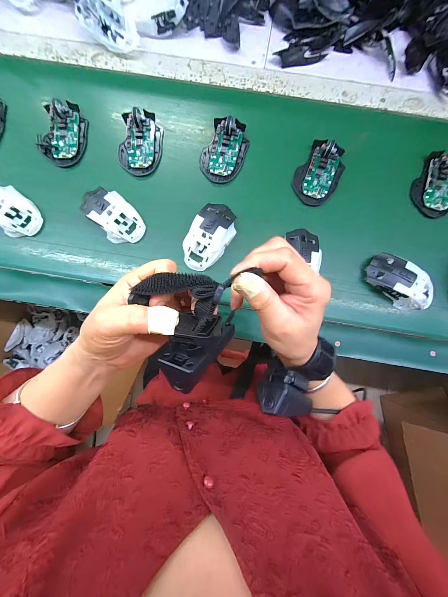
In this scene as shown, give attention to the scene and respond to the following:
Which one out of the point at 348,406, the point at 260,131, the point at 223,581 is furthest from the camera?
the point at 260,131

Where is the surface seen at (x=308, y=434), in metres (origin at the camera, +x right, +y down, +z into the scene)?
(0.112, 0.181, 0.300)

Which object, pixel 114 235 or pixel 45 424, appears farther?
pixel 114 235

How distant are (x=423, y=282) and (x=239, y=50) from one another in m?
0.53

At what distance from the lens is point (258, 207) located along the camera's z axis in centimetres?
39.1

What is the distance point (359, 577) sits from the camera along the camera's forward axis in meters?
0.16

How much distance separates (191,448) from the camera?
218 mm

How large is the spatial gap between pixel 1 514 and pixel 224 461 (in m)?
0.17

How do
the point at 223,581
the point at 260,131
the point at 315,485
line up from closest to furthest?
the point at 223,581 → the point at 315,485 → the point at 260,131

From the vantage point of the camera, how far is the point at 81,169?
15.88 inches

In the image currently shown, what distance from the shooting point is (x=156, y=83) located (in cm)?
42.4

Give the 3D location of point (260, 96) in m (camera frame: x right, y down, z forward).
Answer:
(0.067, -0.375, 0.422)

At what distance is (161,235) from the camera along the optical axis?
1.279ft

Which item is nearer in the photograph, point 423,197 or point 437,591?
point 437,591

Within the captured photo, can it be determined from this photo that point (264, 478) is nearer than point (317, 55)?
Yes

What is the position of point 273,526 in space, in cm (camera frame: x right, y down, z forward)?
(3.8, 17.6, 17.5)

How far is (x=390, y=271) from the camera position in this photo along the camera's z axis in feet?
1.17

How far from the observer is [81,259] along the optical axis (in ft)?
1.26

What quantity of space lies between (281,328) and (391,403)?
116.1 cm

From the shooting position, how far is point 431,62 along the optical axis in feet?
1.38

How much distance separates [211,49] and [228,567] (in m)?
0.71

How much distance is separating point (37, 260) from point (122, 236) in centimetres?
15.3

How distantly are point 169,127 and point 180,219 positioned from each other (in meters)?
0.17
